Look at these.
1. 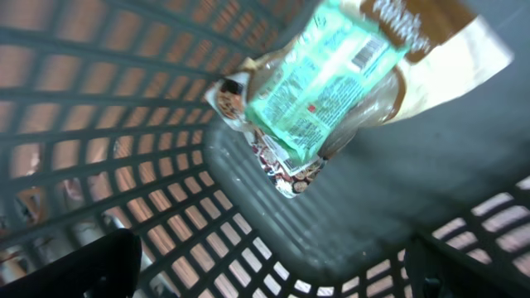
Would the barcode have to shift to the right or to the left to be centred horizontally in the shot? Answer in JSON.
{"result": "left"}

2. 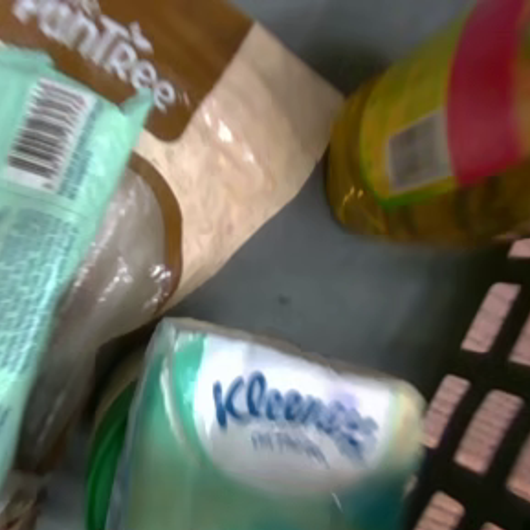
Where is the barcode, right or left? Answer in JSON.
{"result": "left"}

